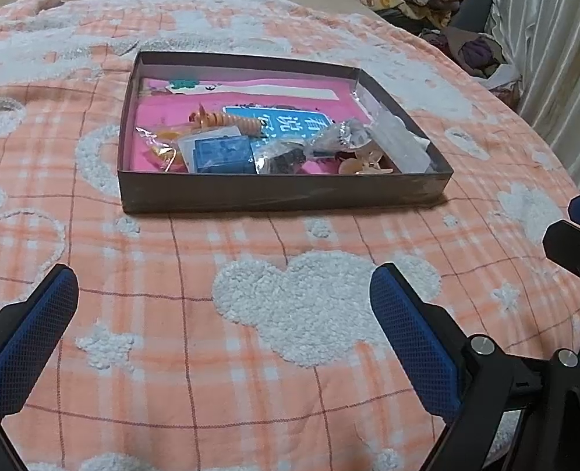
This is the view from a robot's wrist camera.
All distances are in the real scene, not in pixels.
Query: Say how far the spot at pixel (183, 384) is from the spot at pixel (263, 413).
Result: 4.9 cm
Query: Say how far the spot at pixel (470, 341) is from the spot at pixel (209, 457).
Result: 15.7 cm
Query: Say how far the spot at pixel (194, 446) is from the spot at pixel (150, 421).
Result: 2.8 cm
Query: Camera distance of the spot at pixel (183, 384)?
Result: 18.8 cm
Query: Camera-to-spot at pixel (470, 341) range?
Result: 7.9 cm
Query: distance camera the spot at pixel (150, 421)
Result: 17.0 cm
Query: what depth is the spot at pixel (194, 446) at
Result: 17.0 cm
